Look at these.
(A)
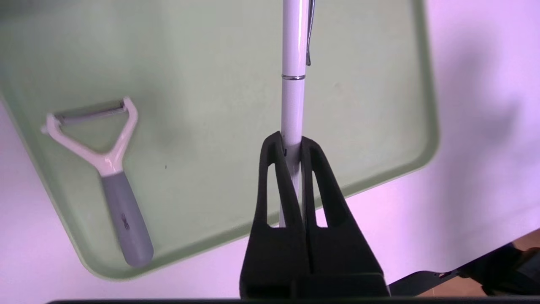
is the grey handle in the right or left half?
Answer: Left.
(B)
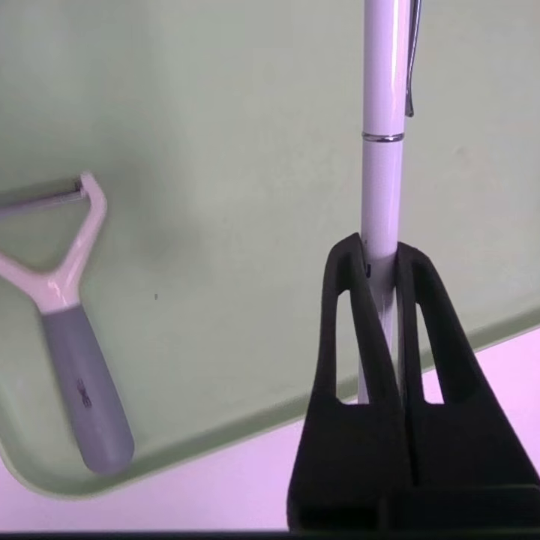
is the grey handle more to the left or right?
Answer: Left.
